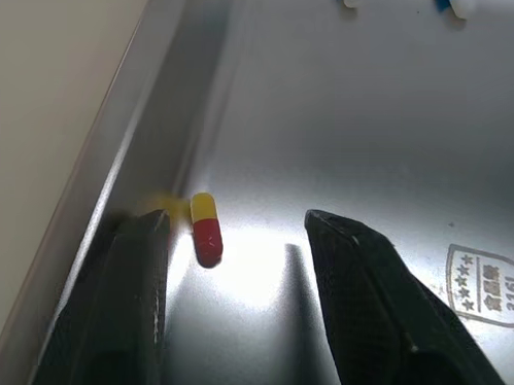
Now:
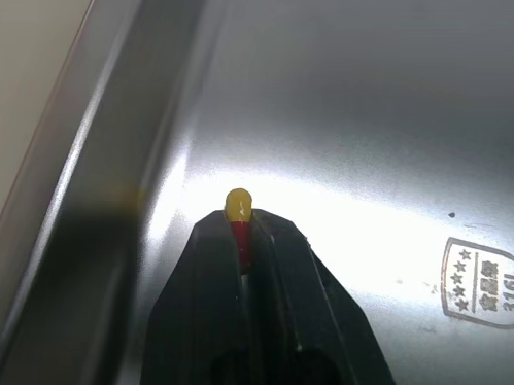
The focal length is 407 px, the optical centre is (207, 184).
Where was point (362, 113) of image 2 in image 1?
[363, 141]
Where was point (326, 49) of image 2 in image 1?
[328, 88]
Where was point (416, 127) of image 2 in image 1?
[414, 151]
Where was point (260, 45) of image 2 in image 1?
[270, 86]
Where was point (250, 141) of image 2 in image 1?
[265, 167]
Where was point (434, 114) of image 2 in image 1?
[429, 140]
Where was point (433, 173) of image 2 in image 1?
[431, 191]
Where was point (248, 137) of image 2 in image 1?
[263, 163]
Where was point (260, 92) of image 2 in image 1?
[271, 125]
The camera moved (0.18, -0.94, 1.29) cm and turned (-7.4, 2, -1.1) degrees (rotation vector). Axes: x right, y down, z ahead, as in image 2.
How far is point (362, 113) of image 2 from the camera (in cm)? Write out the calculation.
In image 1: (363, 141)
Lens distortion: small
Corrected for the turn = (363, 141) rotated by (7.4, -2, 1.1) degrees = (351, 91)
Disparity in y = 91 - 113 = -22 px
Pixels from centre = 91 - 184 = -93 px
Depth = (focal length × move down - pixels from centre × move ahead) / disparity = (407 × (-0.94) - (-93) × 1.29) / (-22) = (-382.58 - (-119.97)) / (-22) = -262.61 / (-22) = 11.9 cm
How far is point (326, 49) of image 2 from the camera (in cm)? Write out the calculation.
In image 1: (328, 88)
Lens distortion: small
Corrected for the turn = (328, 88) rotated by (7.4, -2, 1.1) degrees = (320, 34)
Disparity in y = 34 - 49 = -15 px
Pixels from centre = 34 - 184 = -150 px
Depth = (focal length × move down - pixels from centre × move ahead) / disparity = (407 × (-0.94) - (-150) × 1.29) / (-15) = (-382.58 - (-193.5)) / (-15) = -189.08 / (-15) = 12.6 cm
